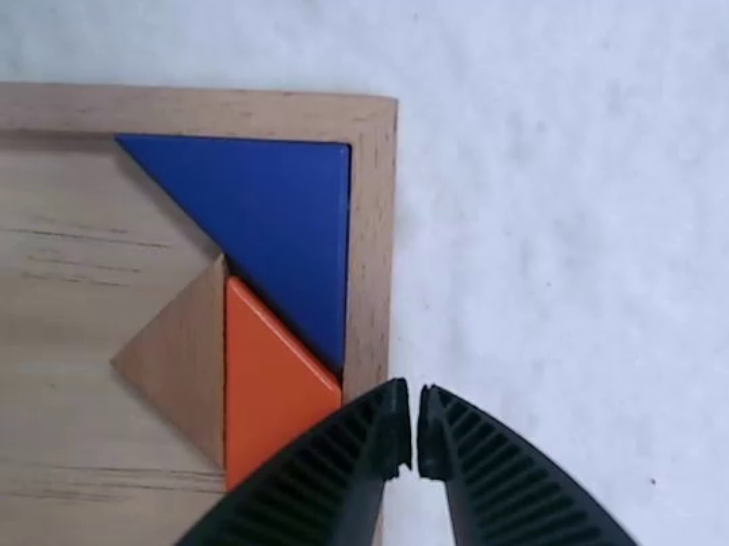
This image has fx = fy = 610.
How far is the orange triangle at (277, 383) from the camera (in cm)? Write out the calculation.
Actual size ≈ 2.5 cm
Edges: (225, 383), (340, 384)
Size in pixels = √((340 − 225)² + (384 − 383)²) = 115 px
Depth = focal length × actual size ÷ size in pixels = 610 × 2.5 ÷ 115 = 13.3 cm
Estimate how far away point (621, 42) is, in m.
0.14
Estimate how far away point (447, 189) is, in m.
0.14
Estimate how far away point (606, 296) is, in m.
0.14
